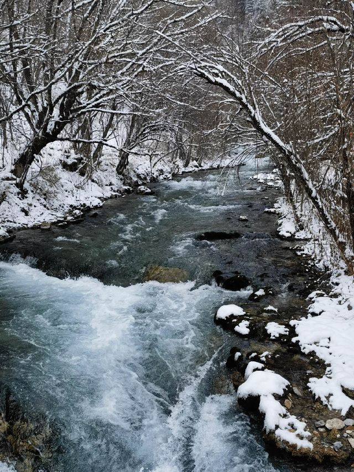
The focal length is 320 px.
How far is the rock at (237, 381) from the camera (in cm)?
429.7
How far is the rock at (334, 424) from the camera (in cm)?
329.9
